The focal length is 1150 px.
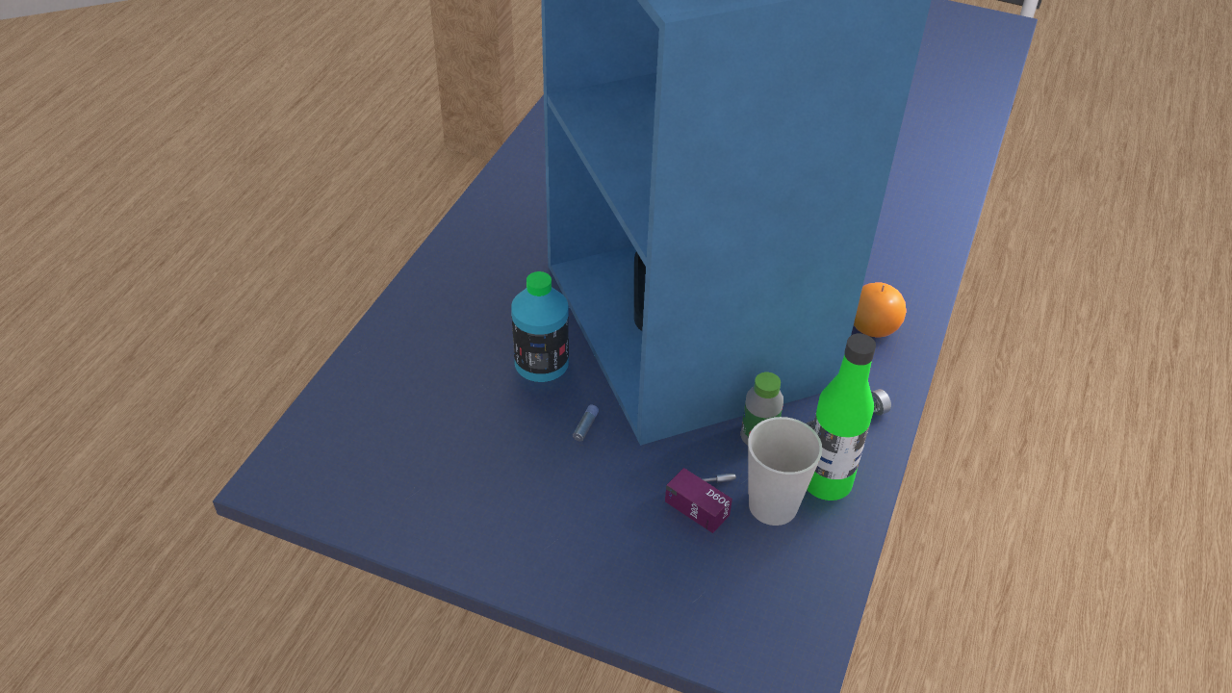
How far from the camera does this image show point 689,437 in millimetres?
1405

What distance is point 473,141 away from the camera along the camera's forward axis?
10.197ft

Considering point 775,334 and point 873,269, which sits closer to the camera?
point 775,334

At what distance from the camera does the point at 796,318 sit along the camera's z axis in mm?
1336

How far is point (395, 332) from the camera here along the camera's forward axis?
1519 millimetres

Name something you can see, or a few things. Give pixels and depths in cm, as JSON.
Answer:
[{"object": "bottle", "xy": [844, 421], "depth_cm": 124.4}]

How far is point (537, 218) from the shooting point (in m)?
1.690

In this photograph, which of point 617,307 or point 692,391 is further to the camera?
point 617,307

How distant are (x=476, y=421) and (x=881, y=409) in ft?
1.637

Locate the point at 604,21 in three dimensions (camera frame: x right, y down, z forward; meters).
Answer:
(-0.013, -0.384, 1.361)

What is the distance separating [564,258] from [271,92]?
206.3cm

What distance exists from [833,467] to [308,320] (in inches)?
67.04

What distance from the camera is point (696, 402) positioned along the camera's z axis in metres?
1.377

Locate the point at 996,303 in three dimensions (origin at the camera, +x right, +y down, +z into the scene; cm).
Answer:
(92.1, -10.4, 278.5)

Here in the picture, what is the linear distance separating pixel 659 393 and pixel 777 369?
156 millimetres

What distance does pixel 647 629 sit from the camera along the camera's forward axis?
48.00 inches

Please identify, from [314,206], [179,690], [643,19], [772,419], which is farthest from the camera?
[314,206]

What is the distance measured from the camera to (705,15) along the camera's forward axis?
3.272ft
